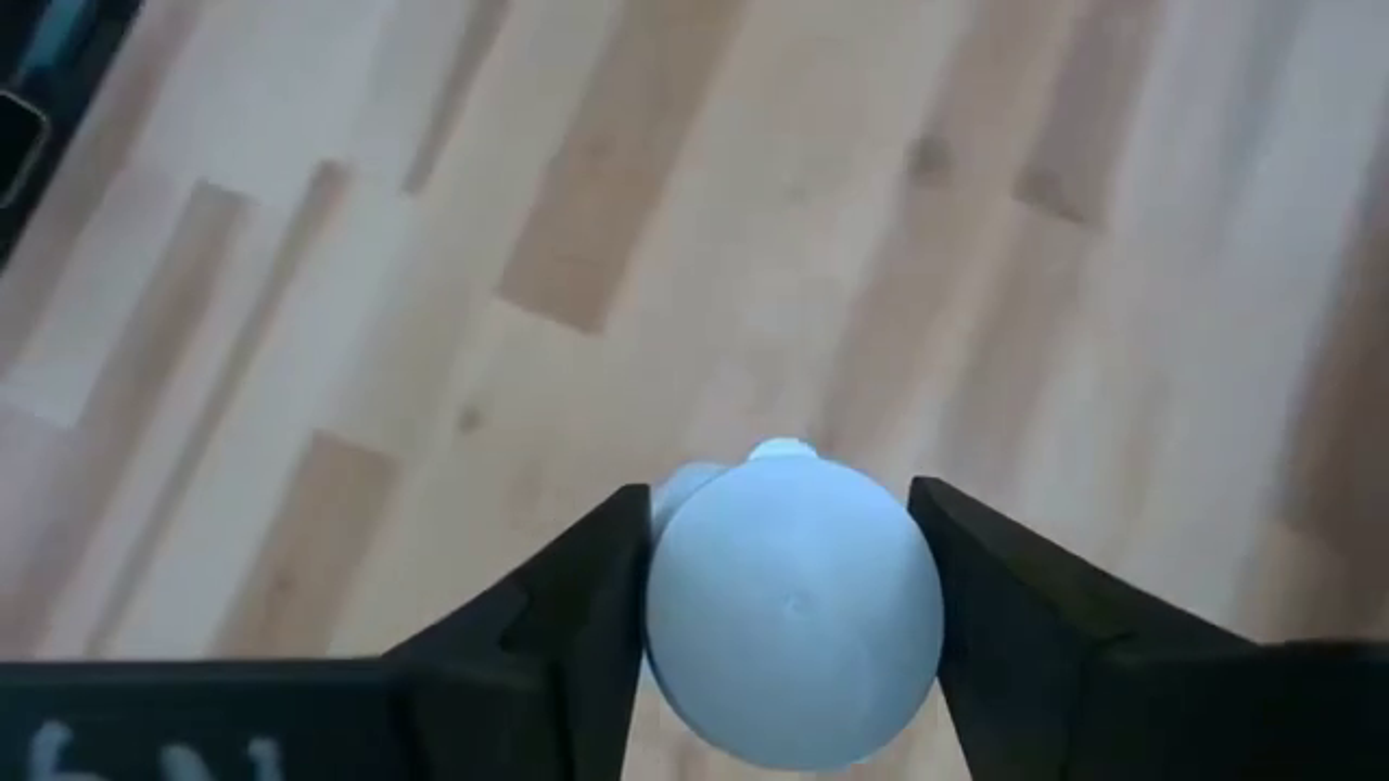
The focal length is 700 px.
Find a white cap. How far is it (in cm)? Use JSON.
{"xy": [793, 586], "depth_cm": 8.6}
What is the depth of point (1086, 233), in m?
0.282
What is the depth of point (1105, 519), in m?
0.269
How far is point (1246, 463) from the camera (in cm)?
27.2
